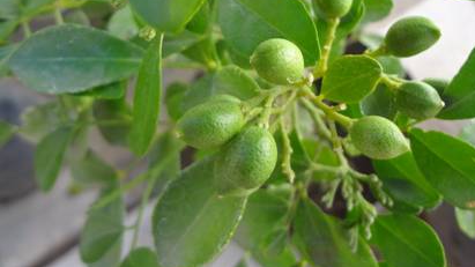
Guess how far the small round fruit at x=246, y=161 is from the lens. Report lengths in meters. 0.168 m
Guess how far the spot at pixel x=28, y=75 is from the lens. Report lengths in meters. 0.207 m
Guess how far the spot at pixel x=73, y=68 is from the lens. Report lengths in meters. 0.213 m
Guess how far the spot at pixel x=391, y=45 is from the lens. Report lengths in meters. 0.200 m
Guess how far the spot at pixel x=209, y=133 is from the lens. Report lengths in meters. 0.169 m
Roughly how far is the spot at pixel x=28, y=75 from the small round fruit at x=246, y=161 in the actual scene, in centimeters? 7.0 cm
